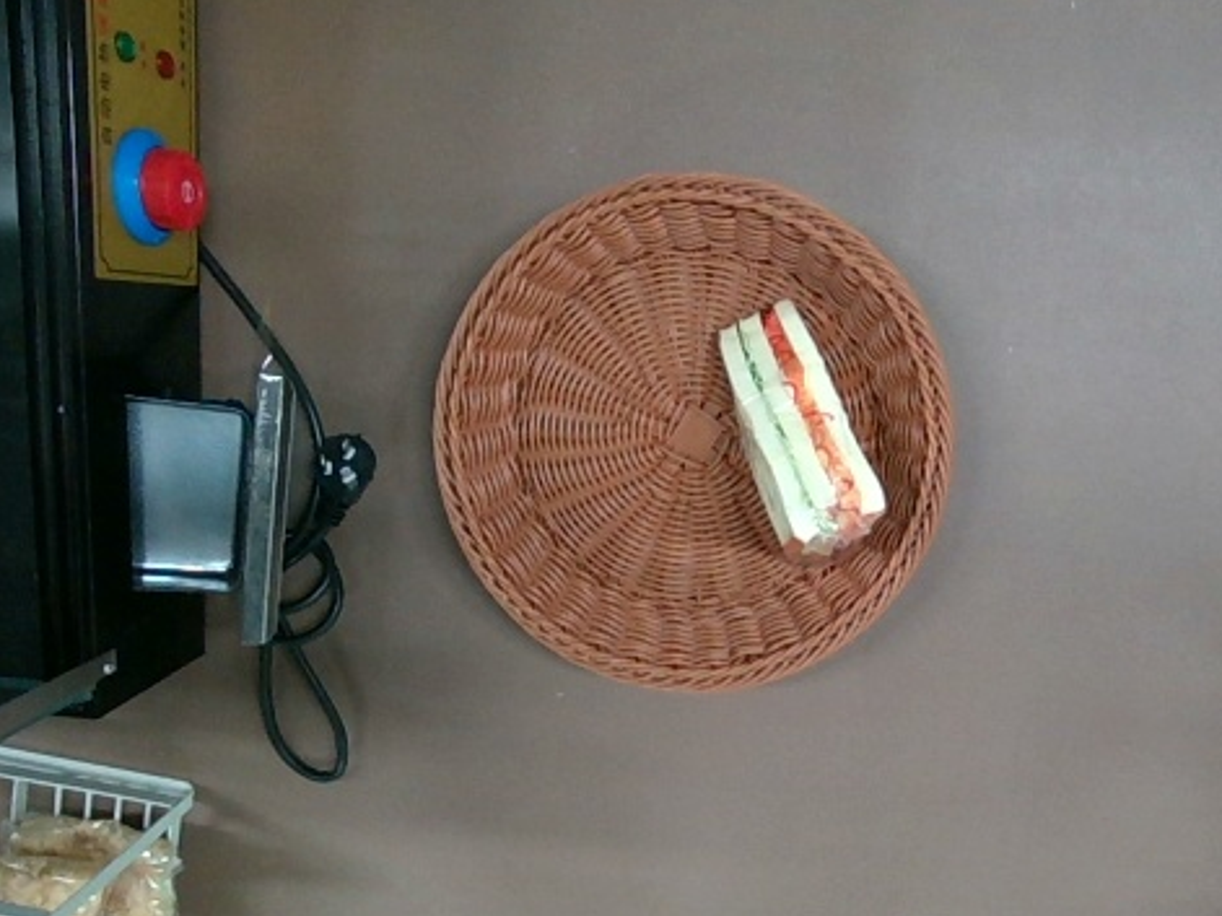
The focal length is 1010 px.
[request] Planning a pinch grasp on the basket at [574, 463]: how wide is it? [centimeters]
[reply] About 29.0 centimeters.
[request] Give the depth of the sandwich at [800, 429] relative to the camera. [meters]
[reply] That's 0.526 meters.
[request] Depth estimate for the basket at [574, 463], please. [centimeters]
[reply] About 60.4 centimeters.
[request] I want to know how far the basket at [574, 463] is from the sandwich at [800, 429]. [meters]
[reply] ~0.153 meters
